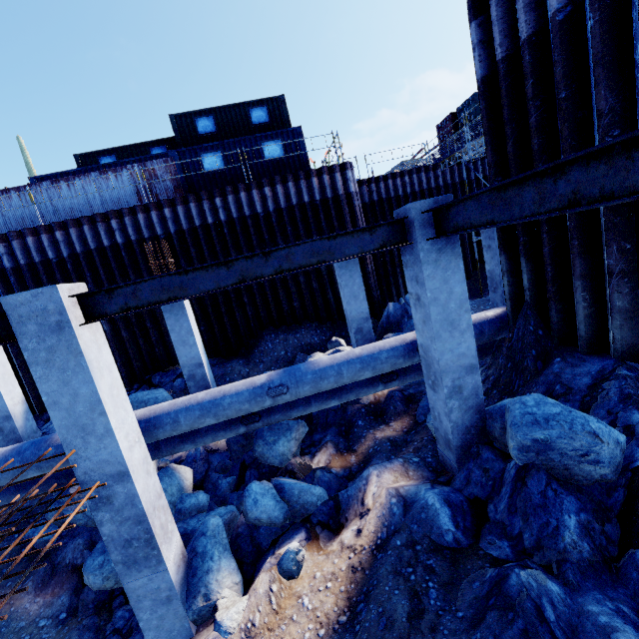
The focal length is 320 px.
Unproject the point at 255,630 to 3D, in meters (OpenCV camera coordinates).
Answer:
(-0.83, 4.03, 4.14)

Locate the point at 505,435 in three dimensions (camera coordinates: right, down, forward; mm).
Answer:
(2645, 1653, 4539)

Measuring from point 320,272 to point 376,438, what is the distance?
8183 millimetres

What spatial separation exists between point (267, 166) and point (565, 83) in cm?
1303

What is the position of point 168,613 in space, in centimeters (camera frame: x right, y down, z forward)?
(-212, 413, 448)

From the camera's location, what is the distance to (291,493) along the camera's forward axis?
18.8 feet

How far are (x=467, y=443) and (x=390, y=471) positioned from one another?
1425mm

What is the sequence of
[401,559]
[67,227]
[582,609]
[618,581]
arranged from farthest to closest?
[67,227], [401,559], [618,581], [582,609]

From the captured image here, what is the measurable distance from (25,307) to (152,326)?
10054 mm

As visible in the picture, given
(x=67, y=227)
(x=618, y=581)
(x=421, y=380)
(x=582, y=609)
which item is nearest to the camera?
(x=582, y=609)

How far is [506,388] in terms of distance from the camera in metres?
6.16

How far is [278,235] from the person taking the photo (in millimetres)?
13312

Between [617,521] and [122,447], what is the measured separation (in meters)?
5.55

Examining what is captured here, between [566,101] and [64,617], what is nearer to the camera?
[566,101]

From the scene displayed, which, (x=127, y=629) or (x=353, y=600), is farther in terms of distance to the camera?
(x=127, y=629)

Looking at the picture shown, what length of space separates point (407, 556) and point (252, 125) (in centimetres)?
1927

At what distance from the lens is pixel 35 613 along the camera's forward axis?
5312 mm

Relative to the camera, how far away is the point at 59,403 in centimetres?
385

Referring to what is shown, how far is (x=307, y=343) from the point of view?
13.3 metres

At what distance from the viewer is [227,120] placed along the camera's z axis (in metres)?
16.9

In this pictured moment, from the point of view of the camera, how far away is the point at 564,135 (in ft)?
14.7

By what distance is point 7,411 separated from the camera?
8.34 m

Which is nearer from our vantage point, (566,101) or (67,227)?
(566,101)
